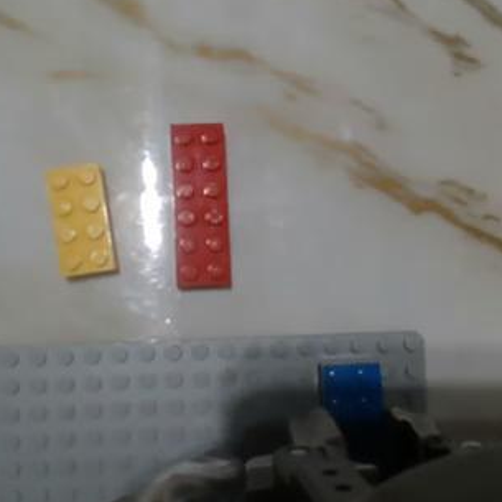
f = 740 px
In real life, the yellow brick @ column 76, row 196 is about 1.3 in long.
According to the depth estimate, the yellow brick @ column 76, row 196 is 8.6 in from the camera.
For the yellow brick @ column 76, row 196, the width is 0.6 in.
